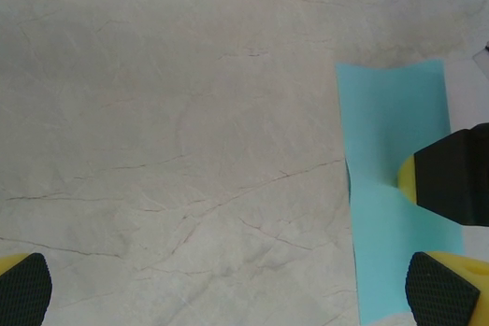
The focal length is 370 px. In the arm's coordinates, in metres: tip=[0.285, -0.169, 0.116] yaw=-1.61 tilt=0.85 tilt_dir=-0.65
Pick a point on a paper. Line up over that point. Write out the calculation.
Paper: pixel (394, 108)
Spot straight below the gripper: (111, 243)
Gap right in the image ~ 0.229 m
Gap up in the image ~ 0.098 m
Image right, in the arm's axes = (cos(yaw), sin(yaw)) = (cos(-1.61), sin(-1.61)) = (-0.039, -0.999)
Image up, in the arm's axes = (-sin(yaw), cos(yaw)) = (0.999, -0.039)
Move = gap right * image right + gap up * image up = 0.229 * (-0.039, -0.999) + 0.098 * (0.999, -0.039) = (0.089, -0.233) m
New position = tip + move = (0.285, -0.169) + (0.089, -0.233) = (0.374, -0.402) m
Distance to move = sqrt(0.089**2 + (-0.233)**2) = 0.249 m
Lined up before the move (within 0.02 m)? 0.249 >= 0.02, so no
